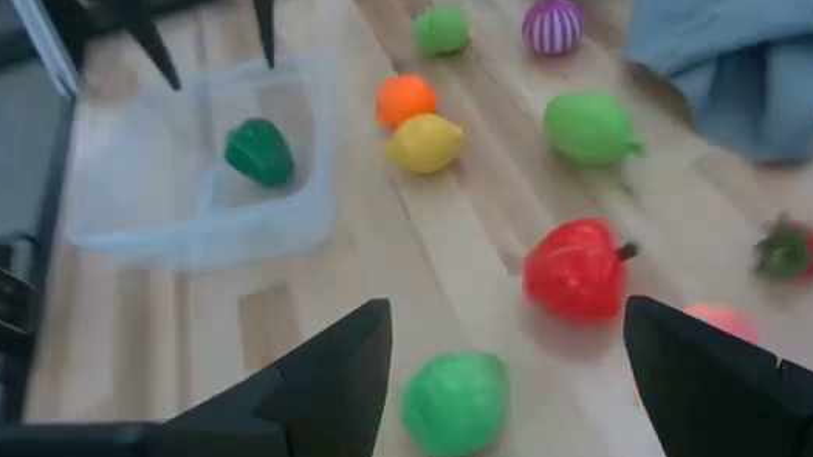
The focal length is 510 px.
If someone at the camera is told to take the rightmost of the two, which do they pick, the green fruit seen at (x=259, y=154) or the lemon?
the lemon
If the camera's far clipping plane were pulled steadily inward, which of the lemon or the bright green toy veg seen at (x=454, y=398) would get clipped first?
the lemon
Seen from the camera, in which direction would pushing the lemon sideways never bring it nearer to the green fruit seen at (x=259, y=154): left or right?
right
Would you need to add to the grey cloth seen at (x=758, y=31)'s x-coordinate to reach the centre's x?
no
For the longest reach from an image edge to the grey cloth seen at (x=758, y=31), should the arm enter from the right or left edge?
left
